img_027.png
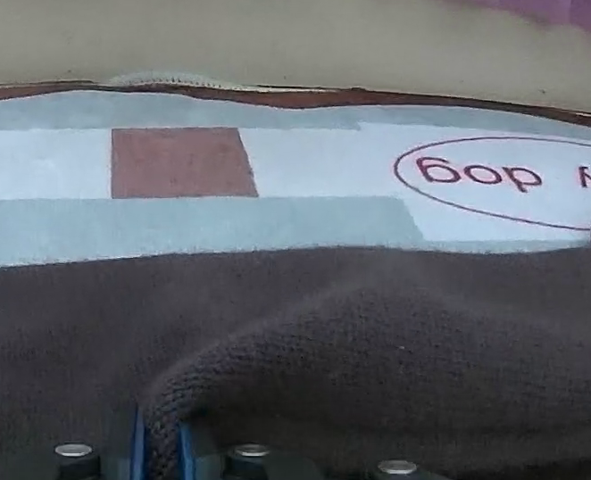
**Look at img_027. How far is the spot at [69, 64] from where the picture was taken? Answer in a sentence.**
It's roughly 0.375 meters from the lens.

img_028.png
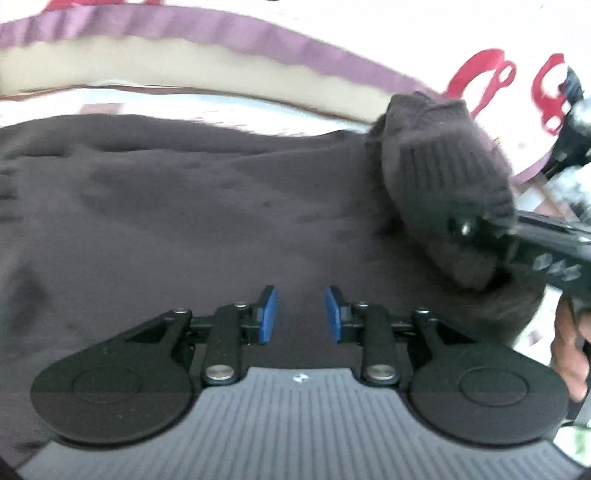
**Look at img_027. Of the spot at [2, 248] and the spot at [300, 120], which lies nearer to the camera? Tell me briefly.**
The spot at [2, 248], I think.

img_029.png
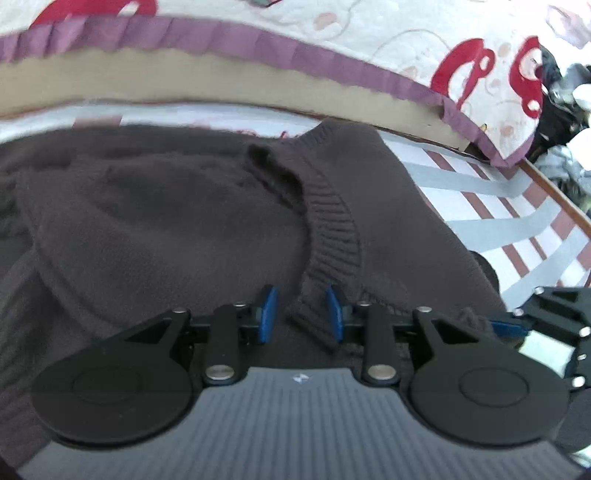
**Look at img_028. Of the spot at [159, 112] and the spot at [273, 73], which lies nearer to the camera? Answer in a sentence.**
The spot at [159, 112] is closest.

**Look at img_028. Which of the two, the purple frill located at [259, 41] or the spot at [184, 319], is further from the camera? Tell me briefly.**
Looks like the purple frill located at [259, 41].

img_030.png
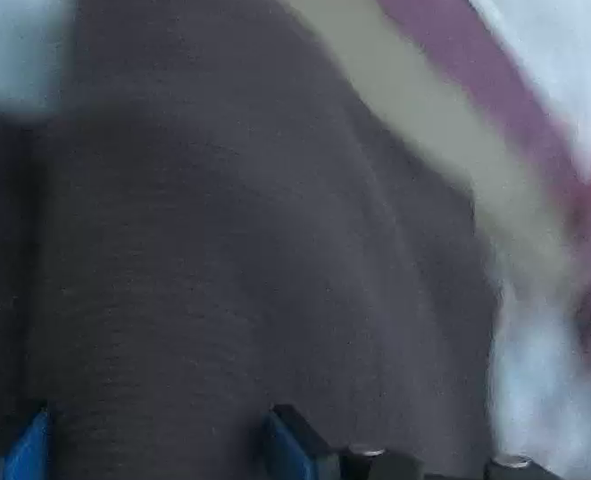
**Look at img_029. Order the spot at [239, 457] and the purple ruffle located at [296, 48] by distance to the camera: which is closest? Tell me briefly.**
The spot at [239, 457], by the look of it.

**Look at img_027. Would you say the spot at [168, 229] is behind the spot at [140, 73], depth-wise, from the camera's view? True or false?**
False.

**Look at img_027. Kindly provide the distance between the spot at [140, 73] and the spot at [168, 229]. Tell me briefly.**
Roughly 0.133 meters in a straight line.

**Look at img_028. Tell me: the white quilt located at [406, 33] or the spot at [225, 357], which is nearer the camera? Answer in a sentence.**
Pretty sure it's the spot at [225, 357].

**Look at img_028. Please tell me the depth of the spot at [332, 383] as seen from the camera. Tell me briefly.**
0.060 meters from the camera.

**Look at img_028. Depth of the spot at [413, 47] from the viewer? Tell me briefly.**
Approximately 0.340 meters.

